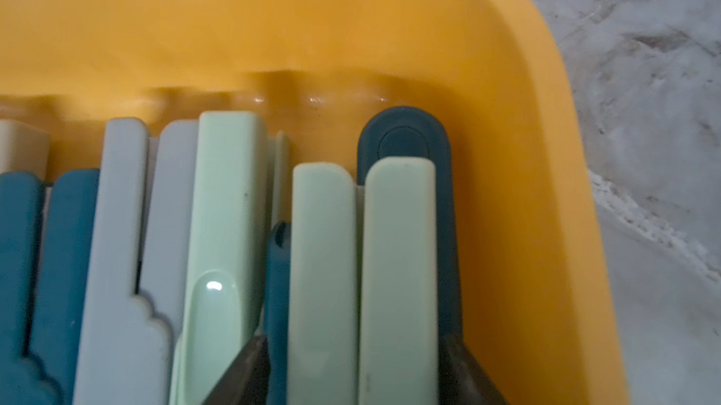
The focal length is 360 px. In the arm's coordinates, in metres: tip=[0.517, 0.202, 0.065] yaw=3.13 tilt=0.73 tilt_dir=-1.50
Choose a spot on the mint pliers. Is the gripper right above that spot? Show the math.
Mint pliers: pixel (399, 251)
Going straight down, the gripper lands at: (357, 356)
Offset right in the image ≈ 0.012 m
Offset up in the image ≈ 0.025 m
Image right, in the arm's axes = (cos(yaw), sin(yaw)) = (cos(3.13), sin(3.13)) = (-1.000, 0.012)
Image up, in the arm's axes = (-sin(yaw), cos(yaw)) = (-0.012, -1.000)
Move = offset right × image right + offset up × image up = 0.012 × (-1.000, 0.012) + 0.025 × (-0.012, -1.000) = (-0.012, -0.025) m
New position = tip + move = (0.517, 0.202) + (-0.012, -0.025) = (0.505, 0.177) m
Distance to move = √((-0.012)² + (-0.025)²) = 0.028 m
Lined up (within 0.02 m)? 0.028 ≥ 0.02, so no
